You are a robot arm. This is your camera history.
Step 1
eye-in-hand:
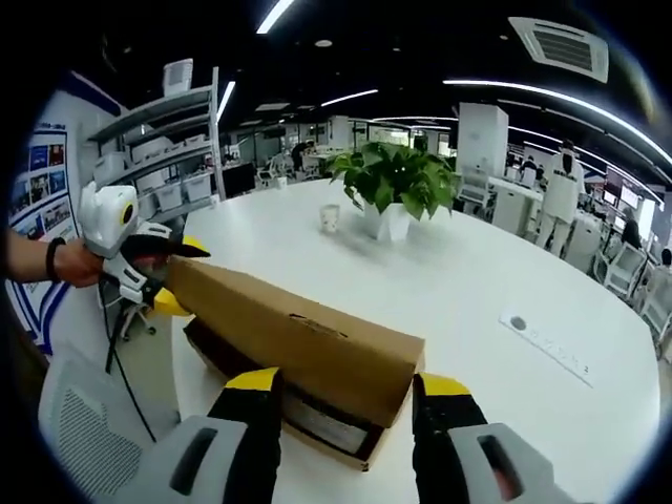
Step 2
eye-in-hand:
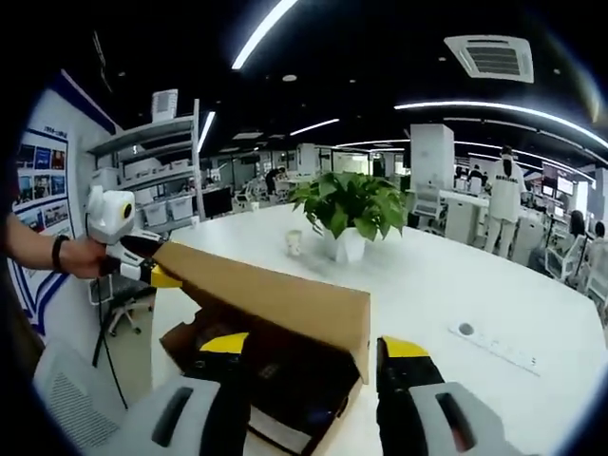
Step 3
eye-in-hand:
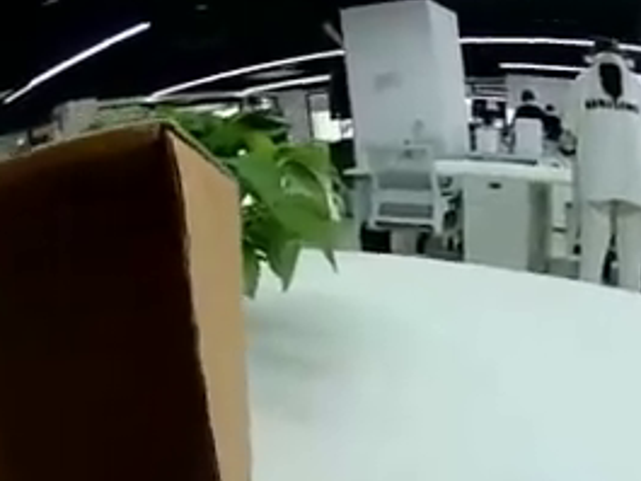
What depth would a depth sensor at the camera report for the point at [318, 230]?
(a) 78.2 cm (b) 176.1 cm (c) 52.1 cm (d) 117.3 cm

c

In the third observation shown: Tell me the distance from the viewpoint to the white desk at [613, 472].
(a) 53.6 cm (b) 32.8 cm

b

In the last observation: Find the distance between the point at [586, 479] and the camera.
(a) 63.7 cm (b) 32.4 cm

b

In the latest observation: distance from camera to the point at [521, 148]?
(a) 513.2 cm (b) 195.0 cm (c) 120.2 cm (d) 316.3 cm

a

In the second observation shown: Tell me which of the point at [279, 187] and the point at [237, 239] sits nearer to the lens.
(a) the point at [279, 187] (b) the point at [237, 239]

b

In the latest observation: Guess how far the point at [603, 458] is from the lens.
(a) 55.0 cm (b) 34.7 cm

b

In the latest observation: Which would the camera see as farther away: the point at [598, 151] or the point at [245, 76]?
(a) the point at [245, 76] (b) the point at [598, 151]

a

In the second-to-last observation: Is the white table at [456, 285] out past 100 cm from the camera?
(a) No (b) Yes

a

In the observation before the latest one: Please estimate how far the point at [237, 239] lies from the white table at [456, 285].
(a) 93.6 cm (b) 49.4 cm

a

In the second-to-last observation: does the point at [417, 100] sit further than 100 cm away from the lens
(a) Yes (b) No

a

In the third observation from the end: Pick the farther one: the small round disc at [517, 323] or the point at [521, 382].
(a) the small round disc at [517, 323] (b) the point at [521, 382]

a

